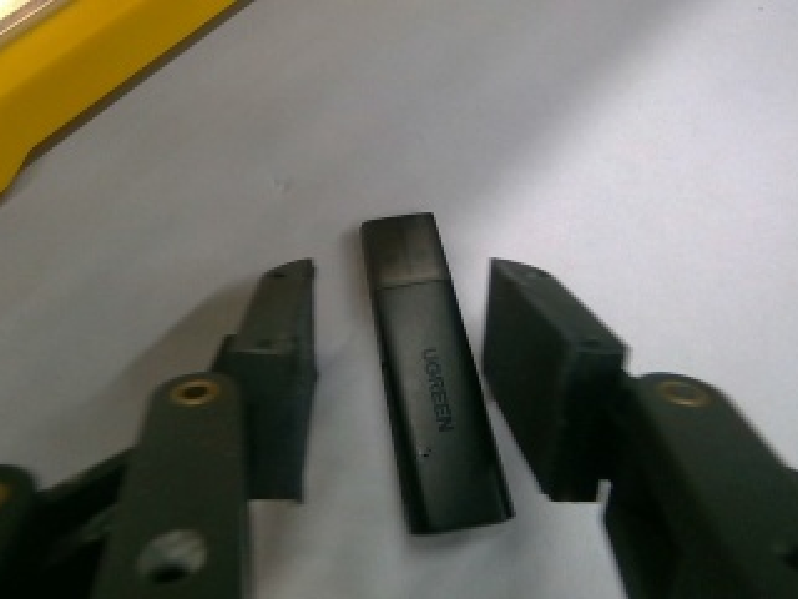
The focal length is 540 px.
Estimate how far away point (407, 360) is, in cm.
10.3
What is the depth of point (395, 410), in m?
0.101
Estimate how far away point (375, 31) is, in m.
0.141
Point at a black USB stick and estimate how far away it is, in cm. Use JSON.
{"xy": [455, 492], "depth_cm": 9.4}
